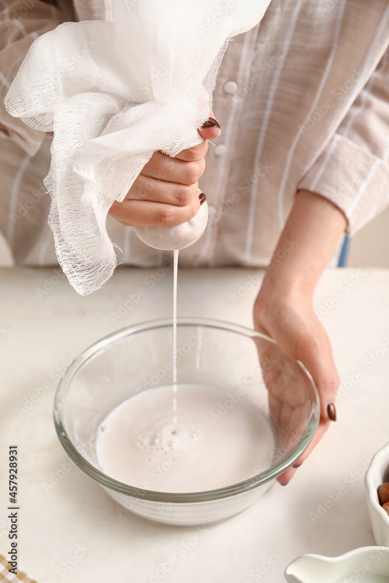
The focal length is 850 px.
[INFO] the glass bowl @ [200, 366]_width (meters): 0.23
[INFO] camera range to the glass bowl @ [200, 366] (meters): 0.78
